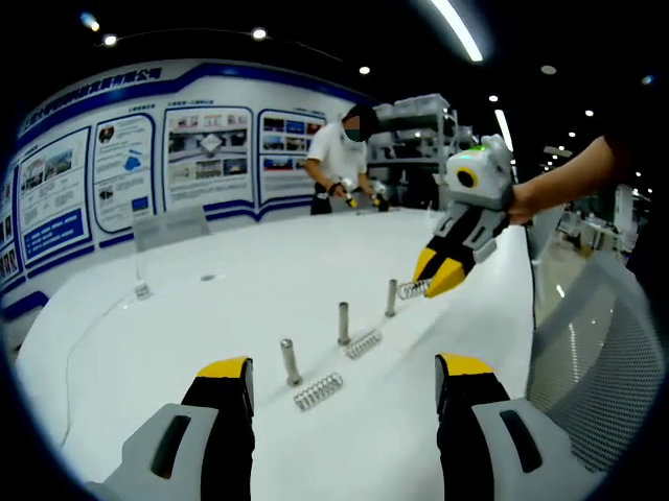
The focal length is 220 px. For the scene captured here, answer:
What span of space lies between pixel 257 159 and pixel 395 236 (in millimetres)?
1904

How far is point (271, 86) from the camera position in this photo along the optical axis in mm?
1873

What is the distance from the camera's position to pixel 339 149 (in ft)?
4.634

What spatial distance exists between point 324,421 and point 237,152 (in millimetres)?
2346

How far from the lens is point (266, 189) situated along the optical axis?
2.238 m

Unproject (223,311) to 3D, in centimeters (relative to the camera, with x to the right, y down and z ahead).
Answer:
(-20.1, 9.5, 33.2)

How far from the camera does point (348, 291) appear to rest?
0.408 meters

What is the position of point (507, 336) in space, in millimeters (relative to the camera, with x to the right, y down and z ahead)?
(244, 119, 242)

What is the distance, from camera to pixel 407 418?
0.159 m

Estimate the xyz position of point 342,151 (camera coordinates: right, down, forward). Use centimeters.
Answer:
(0.8, -72.6, 142.7)

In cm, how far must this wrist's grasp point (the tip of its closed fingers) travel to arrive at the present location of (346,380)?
12.2

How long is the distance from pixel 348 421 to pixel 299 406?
48 mm

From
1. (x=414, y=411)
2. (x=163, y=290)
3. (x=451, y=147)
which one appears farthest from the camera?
(x=451, y=147)

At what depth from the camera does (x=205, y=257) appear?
61.6 centimetres

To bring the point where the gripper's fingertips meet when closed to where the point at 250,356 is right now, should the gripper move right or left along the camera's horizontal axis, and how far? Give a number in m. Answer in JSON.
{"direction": "left", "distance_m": 0.117}

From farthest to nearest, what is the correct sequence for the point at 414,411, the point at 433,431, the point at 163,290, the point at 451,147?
1. the point at 451,147
2. the point at 163,290
3. the point at 414,411
4. the point at 433,431

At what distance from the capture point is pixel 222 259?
0.589 meters

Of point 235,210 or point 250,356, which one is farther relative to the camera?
point 235,210

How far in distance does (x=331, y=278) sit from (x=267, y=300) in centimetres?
14.9

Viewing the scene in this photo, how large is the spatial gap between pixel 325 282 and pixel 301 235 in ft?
1.487

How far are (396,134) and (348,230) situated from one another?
3.266 m

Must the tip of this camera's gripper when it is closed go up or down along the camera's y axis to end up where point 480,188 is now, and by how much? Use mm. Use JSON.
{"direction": "up", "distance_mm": 133}

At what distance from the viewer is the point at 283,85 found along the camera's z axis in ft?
6.452

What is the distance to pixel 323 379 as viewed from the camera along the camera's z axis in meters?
0.201

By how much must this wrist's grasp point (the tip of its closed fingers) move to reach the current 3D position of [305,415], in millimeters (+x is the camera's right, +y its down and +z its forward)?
(-37, 91, 51)

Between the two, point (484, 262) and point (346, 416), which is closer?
point (346, 416)

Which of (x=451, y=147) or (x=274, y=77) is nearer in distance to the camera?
(x=274, y=77)
